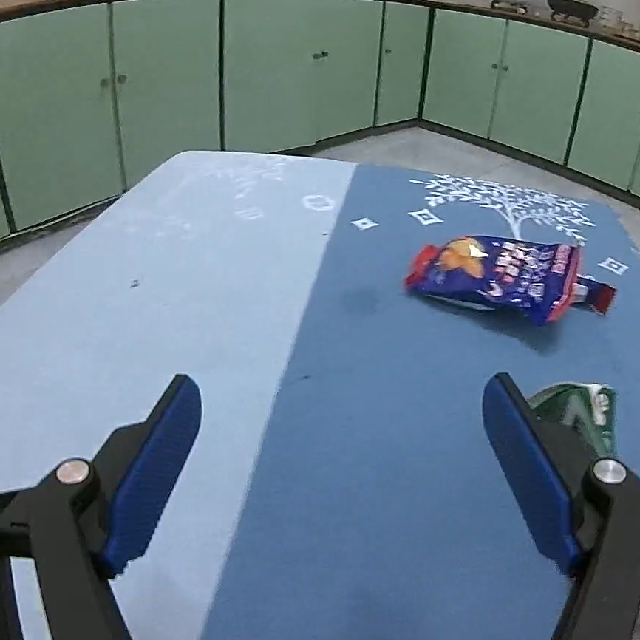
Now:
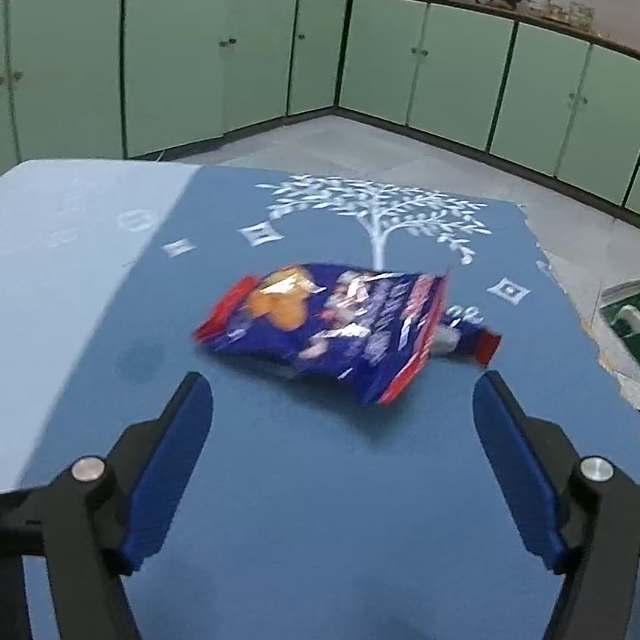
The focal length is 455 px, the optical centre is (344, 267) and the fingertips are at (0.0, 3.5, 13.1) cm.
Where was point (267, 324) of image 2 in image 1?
[462, 274]
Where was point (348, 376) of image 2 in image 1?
[524, 307]
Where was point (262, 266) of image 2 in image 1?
[437, 239]
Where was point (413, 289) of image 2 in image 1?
[556, 254]
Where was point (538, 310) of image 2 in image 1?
[636, 281]
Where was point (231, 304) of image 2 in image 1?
[425, 262]
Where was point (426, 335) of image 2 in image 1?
[571, 283]
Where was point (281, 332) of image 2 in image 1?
[472, 279]
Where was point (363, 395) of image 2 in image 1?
[533, 320]
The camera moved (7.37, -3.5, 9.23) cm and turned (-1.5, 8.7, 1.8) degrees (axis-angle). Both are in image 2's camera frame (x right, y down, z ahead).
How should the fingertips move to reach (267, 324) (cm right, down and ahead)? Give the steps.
Same point in image 1: (462, 274)
Lens distortion: small
Without the rotation = (462, 274) rotated by (1.5, -8.7, -1.8) degrees = (391, 259)
Shift in x = 391 - 267 = 124 px
Pixels from centre = 391 - 344 = 47 px
Depth = (focal length × move right - pixels from centre × move ahead) / shift = (455 × 7.37 - 47 × 9.23) / 124 = (3353.35 - 433.81) / 124 = 2919.54 / 124 = 23.5 cm
Right of the camera = (x - centre x) × depth / focal length = (267 - 344) × 23.5 / 455 = -4.0 cm
Down from the camera = (y - centre y) × depth / focal length = (324 - 267) × 23.5 / 455 = 2.9 cm
From the fingertips = (right, down, depth) - fingertips = (-4.0, 2.9, 23.5) - (0.0, 3.5, 13.1) = (-4.0, -0.6, 10.4) cm
Between the fingers? no
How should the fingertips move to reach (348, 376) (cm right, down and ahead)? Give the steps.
Same point in image 1: (524, 307)
Lens distortion: too large to triangulate
Estimated depth ≈ 21.3 cm
Right of the camera = (x - centre x) × depth / focal length = (348 - 344) × 21.3 / 455 = 0.2 cm
Down from the camera = (y - centre y) × depth / focal length = (376 - 267) × 21.3 / 455 = 5.1 cm
From the fingertips = (right, down, depth) - fingertips = (0.2, 5.1, 21.3) - (0.0, 3.5, 13.1) = (0.2, 1.6, 8.2) cm
Between the fingers? no
